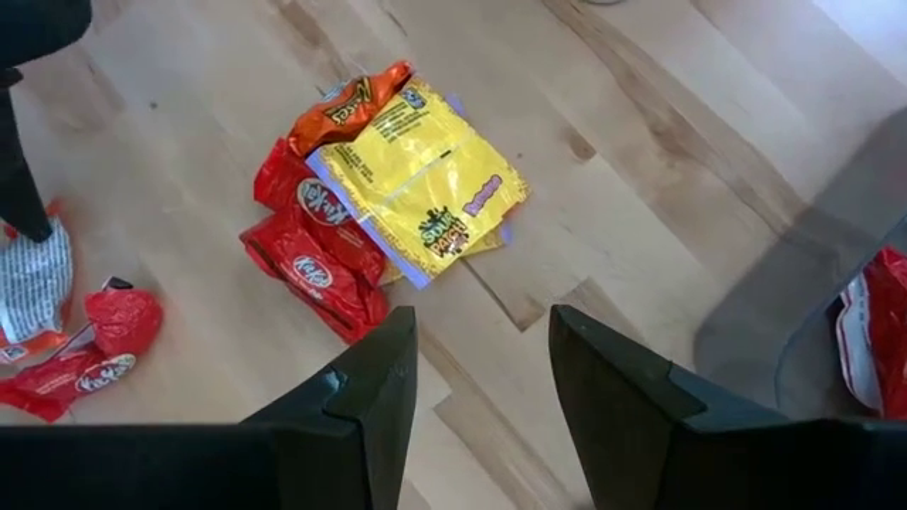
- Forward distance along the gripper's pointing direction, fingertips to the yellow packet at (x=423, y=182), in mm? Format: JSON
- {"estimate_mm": 117}
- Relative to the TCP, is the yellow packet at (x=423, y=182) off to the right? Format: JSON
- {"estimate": false}
